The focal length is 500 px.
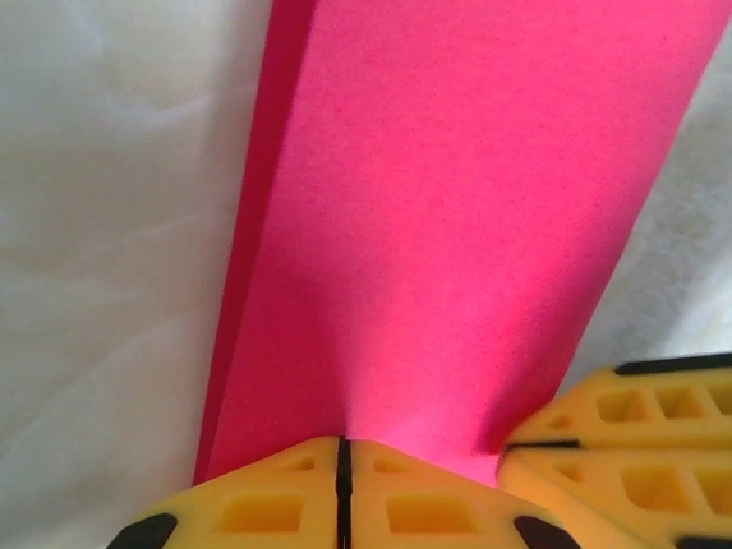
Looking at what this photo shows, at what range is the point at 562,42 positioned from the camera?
9.5cm

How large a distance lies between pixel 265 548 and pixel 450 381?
0.221ft

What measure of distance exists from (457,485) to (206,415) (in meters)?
0.041

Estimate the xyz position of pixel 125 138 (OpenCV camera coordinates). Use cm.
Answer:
(-2.9, -1.6, 5.9)

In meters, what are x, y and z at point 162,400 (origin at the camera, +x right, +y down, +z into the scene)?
(-0.031, 0.019, 0.075)

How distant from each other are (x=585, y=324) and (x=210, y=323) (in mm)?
109

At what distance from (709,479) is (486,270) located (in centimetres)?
5.9

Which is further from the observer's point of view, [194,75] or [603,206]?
[603,206]

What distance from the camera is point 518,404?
0.136 m

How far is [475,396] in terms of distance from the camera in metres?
0.125

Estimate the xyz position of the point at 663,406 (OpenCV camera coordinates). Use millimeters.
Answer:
(72, 32, 124)

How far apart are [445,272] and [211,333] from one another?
0.157ft

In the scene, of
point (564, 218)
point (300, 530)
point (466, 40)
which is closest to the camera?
point (300, 530)

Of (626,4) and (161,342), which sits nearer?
(161,342)

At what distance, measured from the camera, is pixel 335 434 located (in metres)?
0.100

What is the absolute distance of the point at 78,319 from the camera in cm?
6.4

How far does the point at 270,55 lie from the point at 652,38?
89 millimetres

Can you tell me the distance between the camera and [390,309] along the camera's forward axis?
97mm

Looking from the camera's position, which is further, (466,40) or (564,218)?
(564,218)

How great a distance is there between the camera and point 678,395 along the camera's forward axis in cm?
12.2

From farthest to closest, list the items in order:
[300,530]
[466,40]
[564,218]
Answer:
[564,218], [466,40], [300,530]

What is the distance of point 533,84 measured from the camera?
0.315 ft

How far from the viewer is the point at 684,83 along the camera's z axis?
124mm
